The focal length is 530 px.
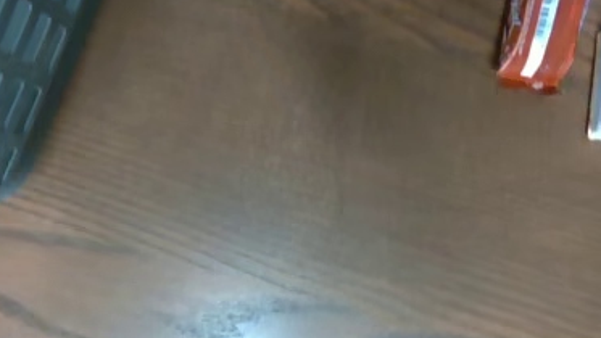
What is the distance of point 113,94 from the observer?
349 millimetres

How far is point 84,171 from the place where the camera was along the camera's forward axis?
0.35 metres

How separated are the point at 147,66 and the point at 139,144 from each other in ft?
0.16

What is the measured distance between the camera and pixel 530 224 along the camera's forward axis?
342 mm

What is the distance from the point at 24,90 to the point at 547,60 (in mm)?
304

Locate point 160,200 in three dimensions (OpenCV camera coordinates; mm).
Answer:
(-89, 21, 345)

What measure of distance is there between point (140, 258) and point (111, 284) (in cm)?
2.5

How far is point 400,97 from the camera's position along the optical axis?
348 millimetres

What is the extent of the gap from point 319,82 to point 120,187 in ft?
0.48

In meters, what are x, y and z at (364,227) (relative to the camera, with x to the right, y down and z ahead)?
(0.043, 0.039, 0.343)

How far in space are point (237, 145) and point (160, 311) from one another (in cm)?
11.8

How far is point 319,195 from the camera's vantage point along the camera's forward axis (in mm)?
344

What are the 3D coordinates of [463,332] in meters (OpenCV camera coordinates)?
(0.110, 0.110, 0.338)

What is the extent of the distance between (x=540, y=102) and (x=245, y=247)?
221mm

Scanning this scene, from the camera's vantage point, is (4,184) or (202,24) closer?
(4,184)

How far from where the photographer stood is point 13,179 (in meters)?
0.33

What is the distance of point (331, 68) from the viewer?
1.146 ft

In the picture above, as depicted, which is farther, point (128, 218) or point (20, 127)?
point (128, 218)

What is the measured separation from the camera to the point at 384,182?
0.34 metres

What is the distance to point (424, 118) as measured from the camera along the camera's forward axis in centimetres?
34.7
